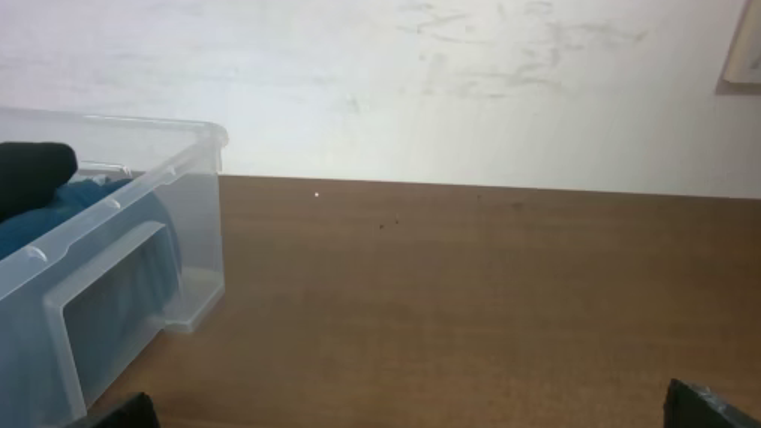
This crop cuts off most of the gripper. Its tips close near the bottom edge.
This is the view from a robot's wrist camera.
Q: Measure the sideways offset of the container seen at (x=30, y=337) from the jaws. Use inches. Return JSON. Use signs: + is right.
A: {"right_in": -6.6}
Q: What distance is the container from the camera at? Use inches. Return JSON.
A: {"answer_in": 8.9}
